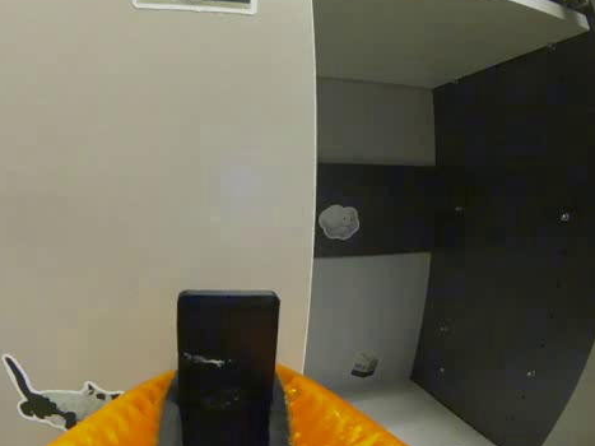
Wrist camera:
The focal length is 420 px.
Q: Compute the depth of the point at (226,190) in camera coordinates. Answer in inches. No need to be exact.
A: 5
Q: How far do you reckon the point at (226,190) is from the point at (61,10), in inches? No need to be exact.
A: 4
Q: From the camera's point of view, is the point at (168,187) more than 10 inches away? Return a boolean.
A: False
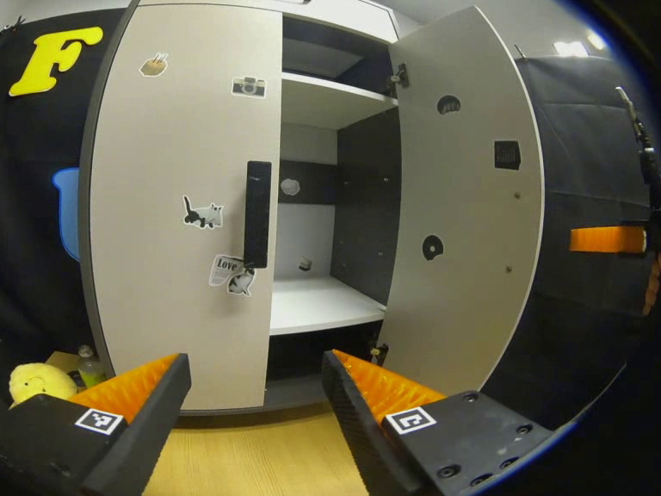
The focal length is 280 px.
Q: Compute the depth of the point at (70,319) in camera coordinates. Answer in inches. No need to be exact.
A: 20
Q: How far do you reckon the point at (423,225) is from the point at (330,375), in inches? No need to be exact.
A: 14
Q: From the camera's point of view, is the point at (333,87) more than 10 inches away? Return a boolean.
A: True
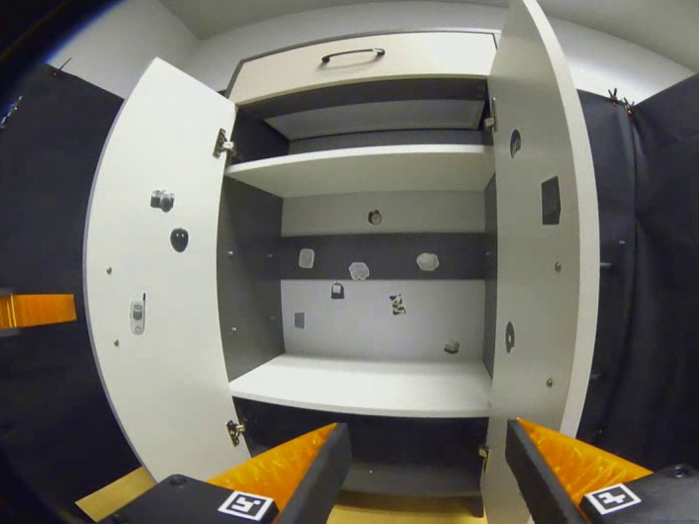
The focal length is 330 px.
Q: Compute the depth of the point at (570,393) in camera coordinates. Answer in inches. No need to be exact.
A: 6
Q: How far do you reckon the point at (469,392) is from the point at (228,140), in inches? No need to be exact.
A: 26
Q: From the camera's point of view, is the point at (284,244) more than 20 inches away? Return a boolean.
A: True
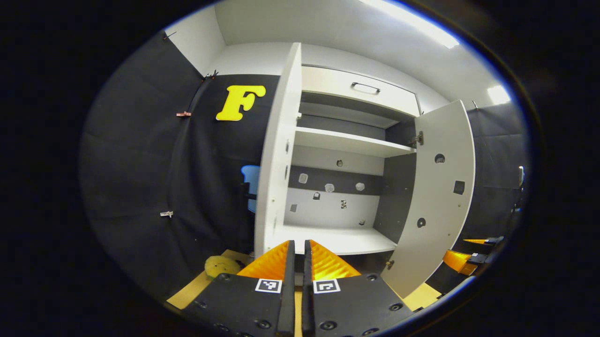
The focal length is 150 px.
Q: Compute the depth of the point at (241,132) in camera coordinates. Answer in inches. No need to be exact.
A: 29
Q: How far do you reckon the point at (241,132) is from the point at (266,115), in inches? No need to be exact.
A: 7
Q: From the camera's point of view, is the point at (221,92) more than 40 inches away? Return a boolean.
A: False
